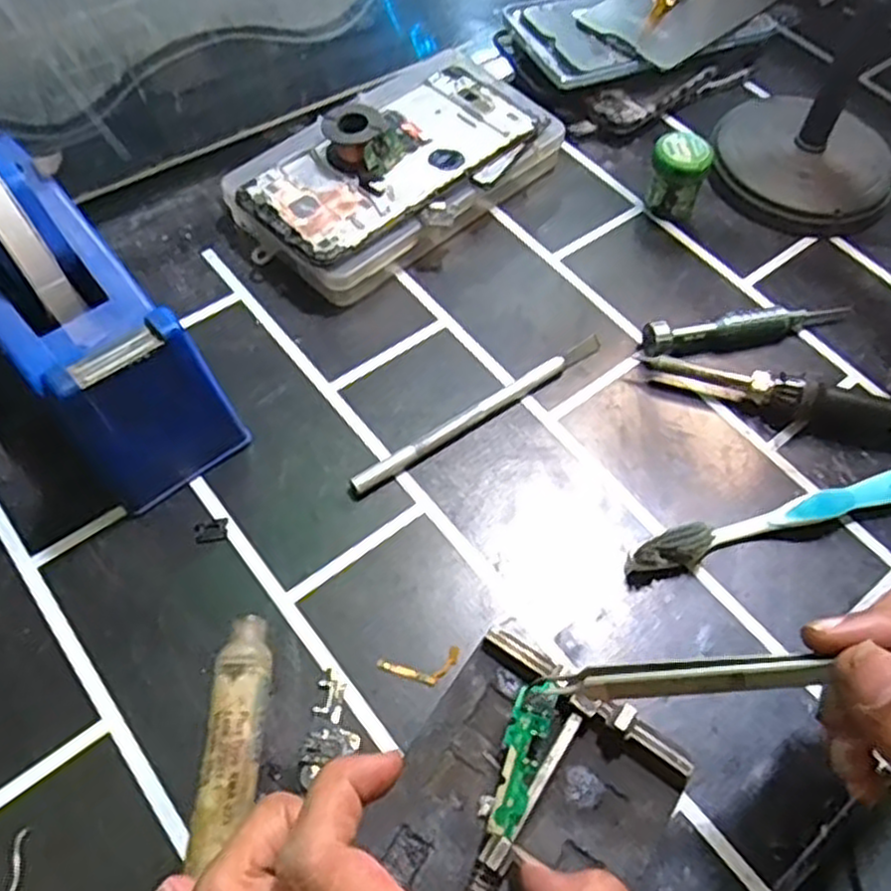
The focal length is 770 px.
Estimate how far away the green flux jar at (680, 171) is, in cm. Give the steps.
Edge pixels: (692, 132), (656, 216)
Physical span across the line of sight ≈ 5.0 cm
Span in pixels = √((692 − 656)² + (216 − 132)²) = 91 px
Distance from the camera = focal length × physical span / span in pixels = 770 × 5.0 / 91 = 42.3 cm
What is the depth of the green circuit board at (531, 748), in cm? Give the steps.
Edge pixels: (548, 678), (494, 835)
Physical span across the line of sight ≈ 5.6 cm
Span in pixels = √((548 − 494)² + (835 − 678)²) = 166 px
Distance from the camera = focal length × physical span / span in pixels = 770 × 5.6 / 166 = 26.0 cm
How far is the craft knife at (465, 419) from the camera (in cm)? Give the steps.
Edge pixels: (348, 492), (599, 340)
Physical span across the line of sight ≈ 13.5 cm
Span in pixels = √((599 − 348)² + (492 − 340)²) = 293 px
Distance from the camera = focal length × physical span / span in pixels = 770 × 13.5 / 293 = 35.5 cm
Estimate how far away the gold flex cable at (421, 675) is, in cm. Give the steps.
Edge pixels: (376, 667), (460, 651)
Physical span across the line of sight ≈ 3.2 cm
Span in pixels = √((460 − 376)² + (667 − 651)²) = 86 px
Distance from the camera = focal length × physical span / span in pixels = 770 × 3.2 / 86 = 28.7 cm
